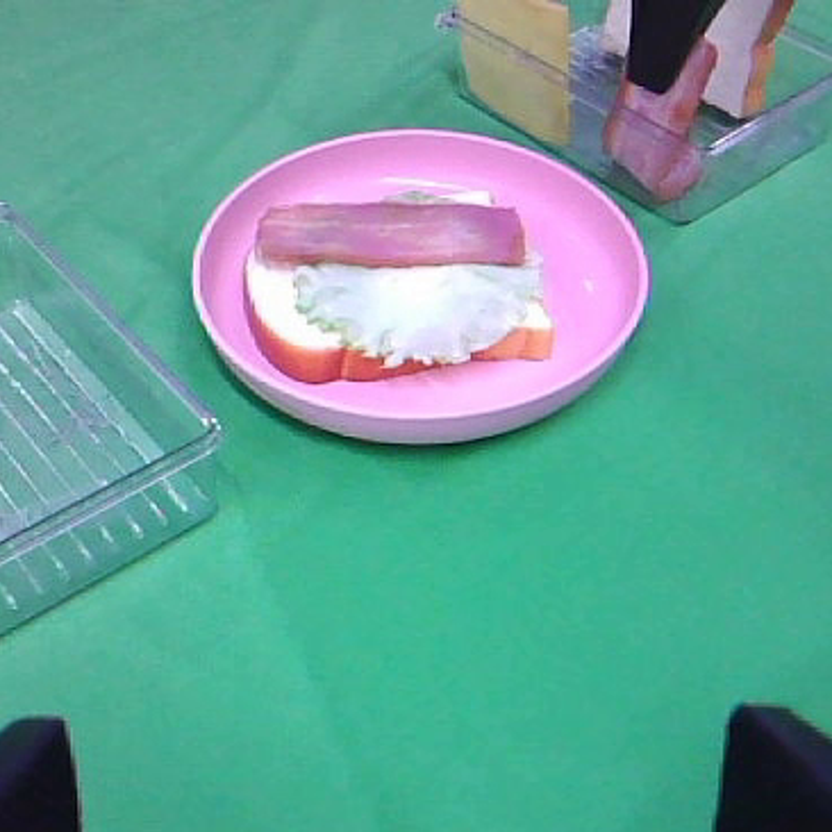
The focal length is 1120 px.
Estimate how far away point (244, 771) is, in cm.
38.9
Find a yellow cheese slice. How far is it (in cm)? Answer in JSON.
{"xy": [521, 92], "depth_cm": 62.8}
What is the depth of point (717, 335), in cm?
53.5
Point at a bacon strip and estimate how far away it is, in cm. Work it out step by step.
Location: (380, 233)
Edges: (257, 236), (521, 231)
Size in the image = sqrt((521 - 257)**2 + (236 - 231)**2) = 264 px
Real size ~ 12.6 cm
Depth = focal length * real size / size in the image = 1120 * 12.6 / 264 = 53.5 cm
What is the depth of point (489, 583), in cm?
44.1
